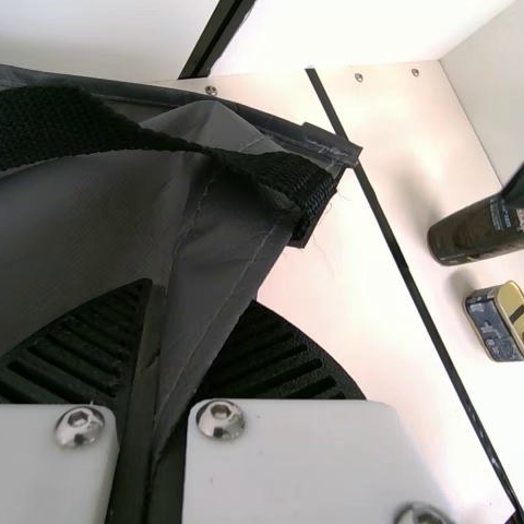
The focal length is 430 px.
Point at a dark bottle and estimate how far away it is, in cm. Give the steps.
Position in the image: (486, 229)
Edges: (483, 200), (498, 254)
Apparent size = sqrt((498 - 483)**2 + (254 - 200)**2) = 56 px
Actual size ~ 6.8 cm
Depth = focal length * actual size / apparent size = 430 * 6.8 / 56 = 52.2 cm
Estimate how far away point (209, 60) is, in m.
0.47
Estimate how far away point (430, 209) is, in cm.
59.3
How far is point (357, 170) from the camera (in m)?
0.55
